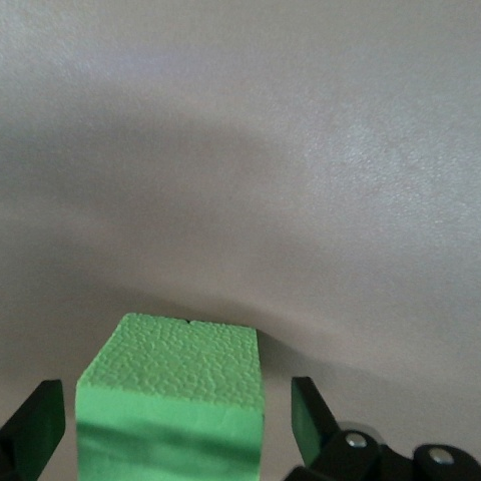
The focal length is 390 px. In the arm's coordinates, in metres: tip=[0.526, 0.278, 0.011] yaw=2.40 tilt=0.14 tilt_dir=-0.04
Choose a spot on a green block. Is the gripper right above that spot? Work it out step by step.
Green block: at (171, 391)
Going straight down, the gripper lands at: (178, 383)
Error right in the picture ≈ 0.004 m
Error up in the picture ≈ 0.020 m (measured parallel to the ground, though from here the point appears below the landing spot)
Picture right, in the arm's axes = (cos(yaw), sin(yaw)) = (cos(2.40), sin(2.40)) = (-0.737, 0.675)
Picture up, in the arm's axes = (-sin(yaw), cos(yaw)) = (-0.675, -0.737)
Move = error right * picture right + error up * picture up = 0.004 * (-0.737, 0.675) + 0.020 * (-0.675, -0.737) = (-0.016, -0.012) m
Goal = tip + move = (0.526, 0.278) + (-0.016, -0.012) = (0.510, 0.266) m
Distance to move = sqrt((-0.016)^2 + (-0.012)^2) = 0.02000 m
Lined up (within 0.02 m)? 0.02000 >= 0.02, so no
